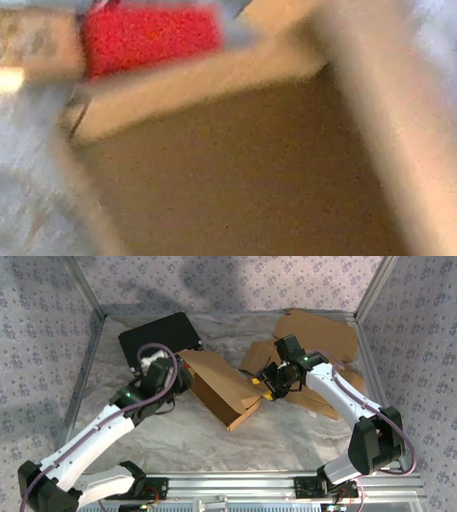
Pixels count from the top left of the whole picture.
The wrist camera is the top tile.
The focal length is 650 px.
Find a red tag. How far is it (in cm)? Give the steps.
Location: (156, 37)
Edges: (82, 45), (219, 16)
Size in the image = √((219 − 82)² + (45 − 16)²) = 140 px
Real size ≈ 6.5 cm
Depth = focal length × real size ÷ size in the image = 650 × 6.5 ÷ 140 = 30.2 cm
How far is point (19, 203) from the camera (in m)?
0.275
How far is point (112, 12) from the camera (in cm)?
28.3
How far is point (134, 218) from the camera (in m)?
0.291
